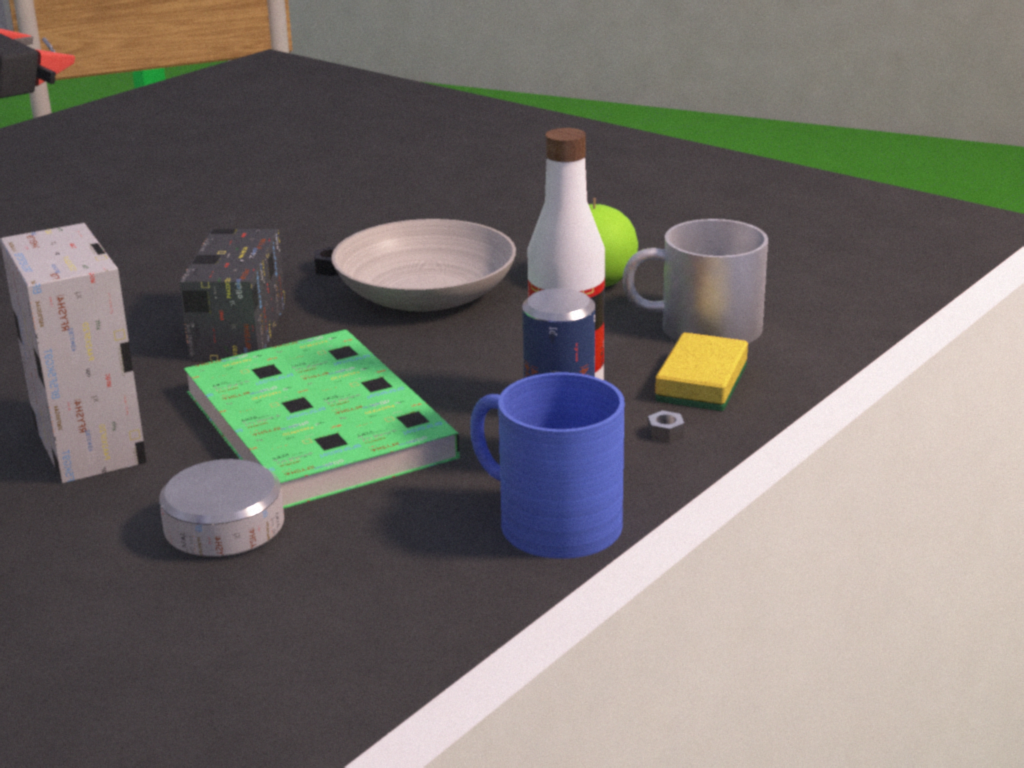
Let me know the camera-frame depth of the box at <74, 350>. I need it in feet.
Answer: about 3.7 ft
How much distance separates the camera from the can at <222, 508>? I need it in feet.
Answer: about 3.5 ft
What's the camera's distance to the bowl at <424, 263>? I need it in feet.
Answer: about 4.9 ft
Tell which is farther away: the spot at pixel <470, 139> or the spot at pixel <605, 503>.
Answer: the spot at pixel <470, 139>
